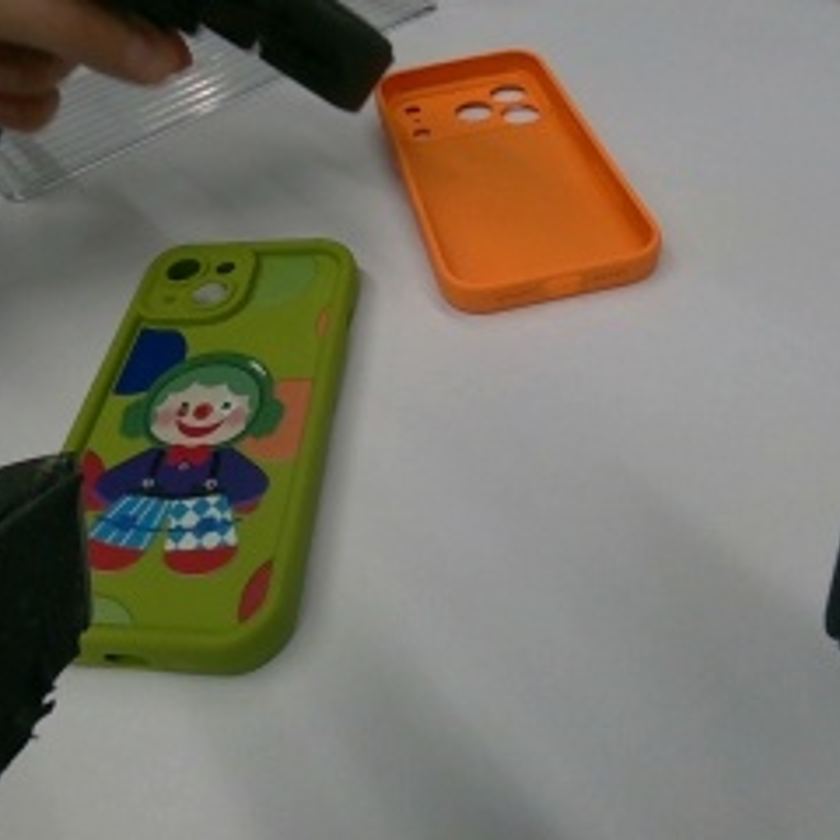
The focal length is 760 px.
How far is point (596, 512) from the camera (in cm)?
19.7
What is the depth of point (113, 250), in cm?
30.2
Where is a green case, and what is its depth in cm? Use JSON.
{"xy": [197, 439], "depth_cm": 21.6}
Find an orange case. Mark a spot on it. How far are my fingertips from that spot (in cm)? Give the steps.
Where the fingertips would meet: at (441, 464), depth ~ 11.2 cm
Orange case: at (537, 225), depth ~ 27.5 cm
Ahead = object depth - fingertip depth = 27.5 - 11.2 = 16.3 cm
Right of the fingertips ~ 4.8 cm
Down from the fingertips ~ -7.7 cm
Distance = sqrt(ahead**2 + right**2 + down**2) = sqrt(16.3**2 + 4.8**2 + (-7.7)**2) = 18.7 cm
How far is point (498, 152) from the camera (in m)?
0.309
